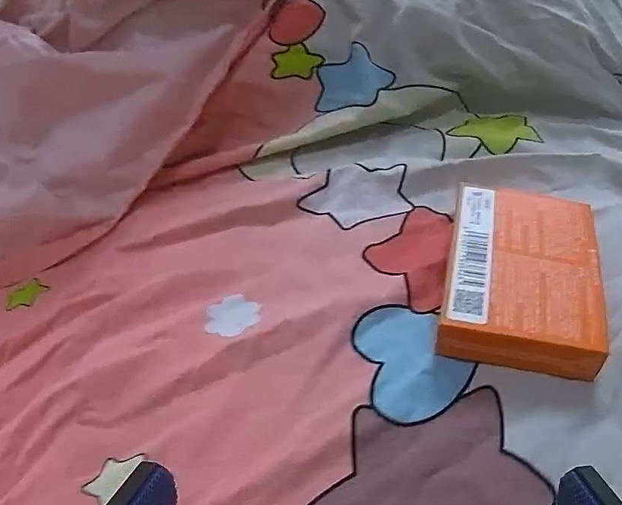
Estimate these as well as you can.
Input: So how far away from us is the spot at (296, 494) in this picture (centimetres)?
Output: That's 16 cm.
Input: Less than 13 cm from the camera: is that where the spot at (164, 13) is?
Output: No.
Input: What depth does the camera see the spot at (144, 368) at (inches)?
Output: Approximately 8 in.
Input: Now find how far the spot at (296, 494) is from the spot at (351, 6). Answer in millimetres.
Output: About 328 mm, straight-line.
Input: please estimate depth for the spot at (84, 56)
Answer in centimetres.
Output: Roughly 27 cm from the viewpoint.
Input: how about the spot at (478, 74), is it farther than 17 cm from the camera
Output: Yes.
